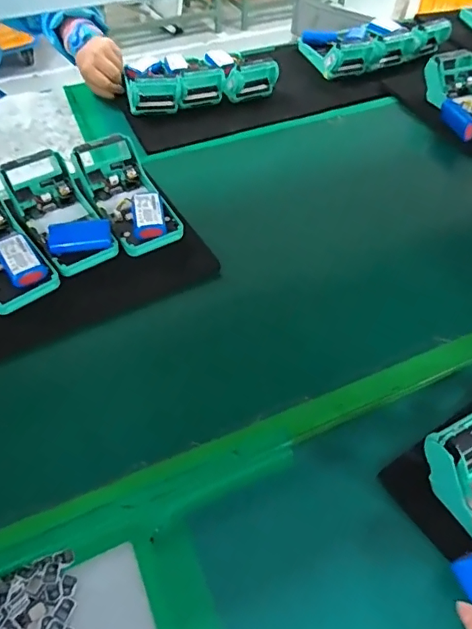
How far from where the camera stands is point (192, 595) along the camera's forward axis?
36.4 cm

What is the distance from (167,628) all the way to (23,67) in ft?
9.178

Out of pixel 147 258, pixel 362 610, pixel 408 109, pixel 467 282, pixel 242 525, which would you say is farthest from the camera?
pixel 408 109

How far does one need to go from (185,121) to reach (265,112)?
0.470 ft

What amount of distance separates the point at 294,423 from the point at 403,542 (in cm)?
12.8

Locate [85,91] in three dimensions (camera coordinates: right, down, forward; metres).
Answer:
(-0.274, -0.405, 0.879)

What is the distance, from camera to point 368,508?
1.276 feet

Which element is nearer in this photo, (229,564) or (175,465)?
(229,564)

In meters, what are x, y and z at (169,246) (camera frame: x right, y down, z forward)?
(-0.080, -0.082, 0.580)

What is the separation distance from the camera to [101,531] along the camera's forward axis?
1.290ft

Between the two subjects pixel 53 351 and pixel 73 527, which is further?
pixel 53 351

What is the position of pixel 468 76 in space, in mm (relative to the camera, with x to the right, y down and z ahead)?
(381, -389, 791)

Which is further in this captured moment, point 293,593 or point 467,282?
point 467,282

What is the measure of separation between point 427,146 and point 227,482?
2.051 feet

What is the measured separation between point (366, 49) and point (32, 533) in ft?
2.961

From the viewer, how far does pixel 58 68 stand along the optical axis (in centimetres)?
253.4

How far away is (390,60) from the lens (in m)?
0.924

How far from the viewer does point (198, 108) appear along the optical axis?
84.1 cm

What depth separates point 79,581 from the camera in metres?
0.369

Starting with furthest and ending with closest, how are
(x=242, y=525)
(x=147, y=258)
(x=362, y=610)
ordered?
(x=147, y=258), (x=242, y=525), (x=362, y=610)

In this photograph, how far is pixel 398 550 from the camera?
37.4cm

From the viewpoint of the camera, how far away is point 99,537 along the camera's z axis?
0.391 metres

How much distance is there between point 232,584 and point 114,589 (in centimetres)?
9.0
